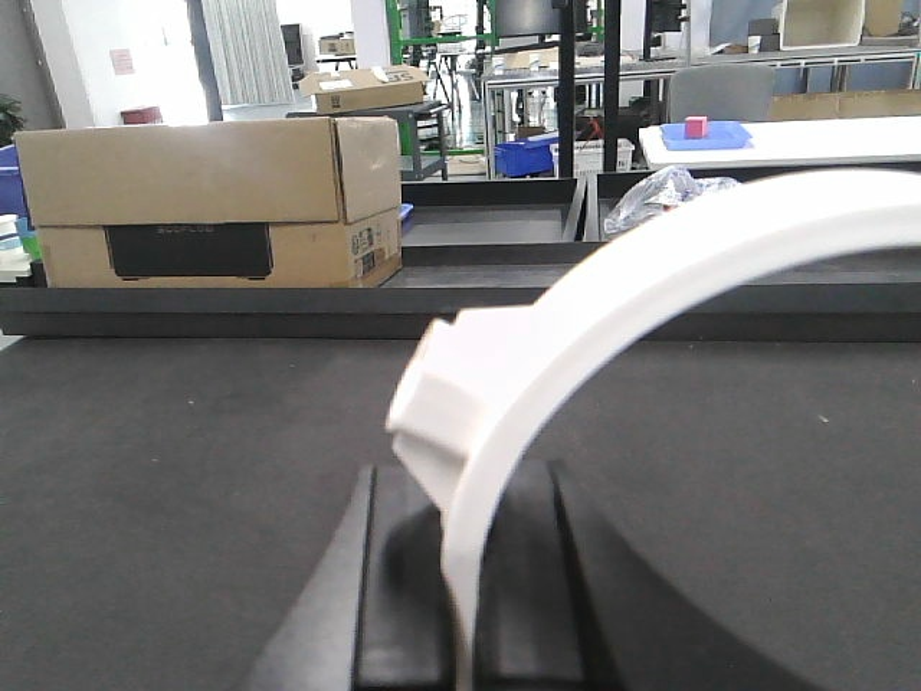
* **the plain brown cardboard box at (318, 179)_width:** 21.6 centimetres
* **the plain brown cardboard box at (318, 179) len:** 51.4 centimetres
